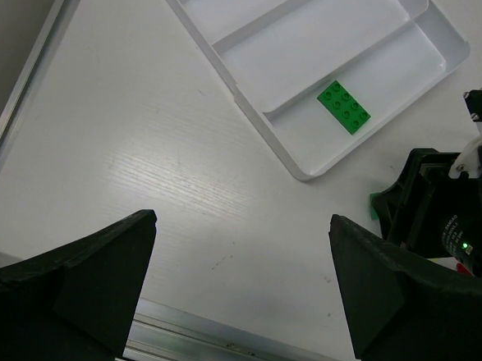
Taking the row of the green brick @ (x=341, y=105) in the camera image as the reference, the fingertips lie below it.
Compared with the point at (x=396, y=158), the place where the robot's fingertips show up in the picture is lower.
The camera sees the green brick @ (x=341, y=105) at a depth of 15.5 in.
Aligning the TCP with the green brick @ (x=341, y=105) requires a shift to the right.
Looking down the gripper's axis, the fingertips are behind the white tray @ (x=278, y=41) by 12.2 in.
